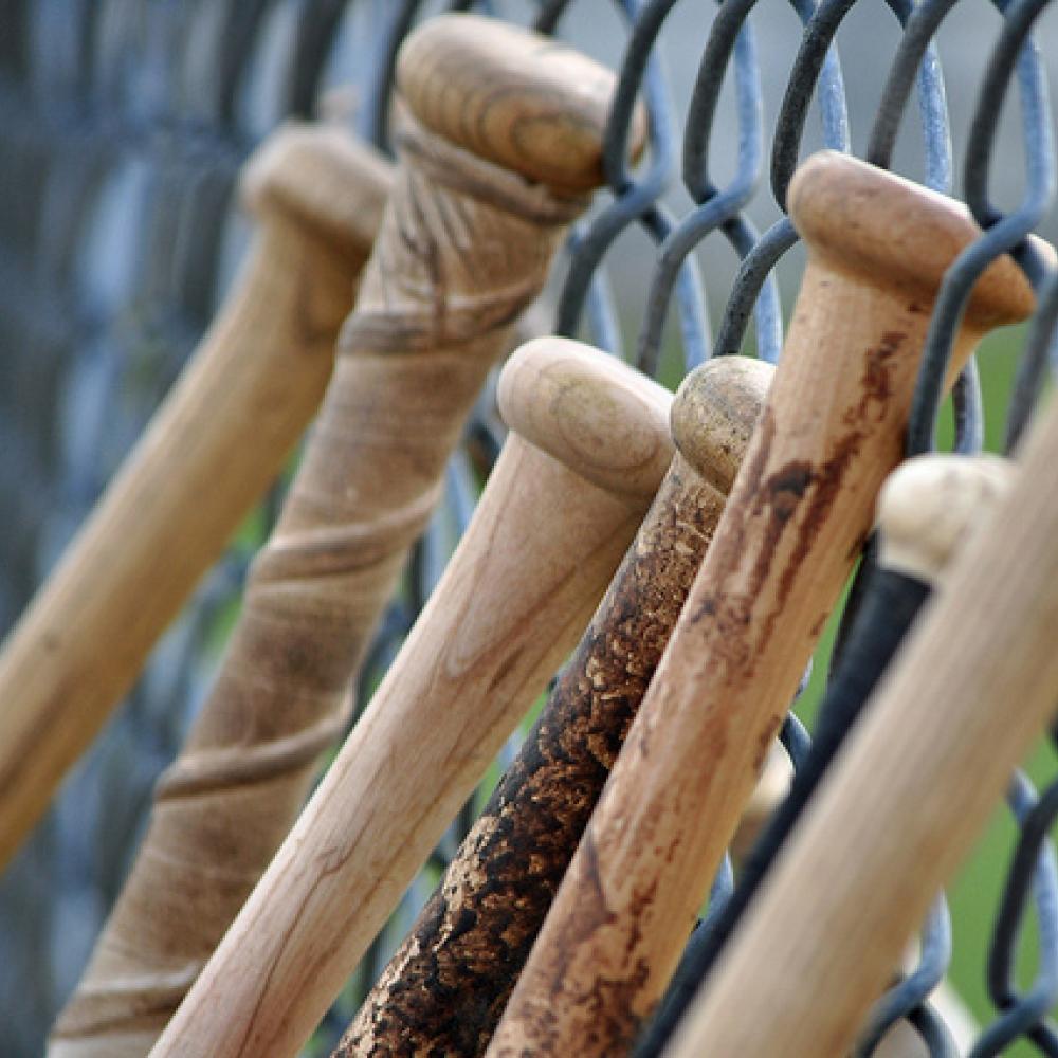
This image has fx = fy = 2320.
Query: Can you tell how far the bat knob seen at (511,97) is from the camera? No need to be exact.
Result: Around 0.45 meters.
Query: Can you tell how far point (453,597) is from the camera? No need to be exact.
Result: Around 0.40 meters.
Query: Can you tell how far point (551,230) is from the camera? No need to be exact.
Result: Around 0.47 meters.
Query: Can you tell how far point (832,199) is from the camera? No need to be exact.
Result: Around 0.34 meters.
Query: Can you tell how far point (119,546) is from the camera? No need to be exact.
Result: Around 0.55 meters.
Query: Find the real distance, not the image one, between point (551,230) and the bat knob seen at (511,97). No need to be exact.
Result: Around 0.04 meters.
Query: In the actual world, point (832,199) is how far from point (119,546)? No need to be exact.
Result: Around 0.26 meters.
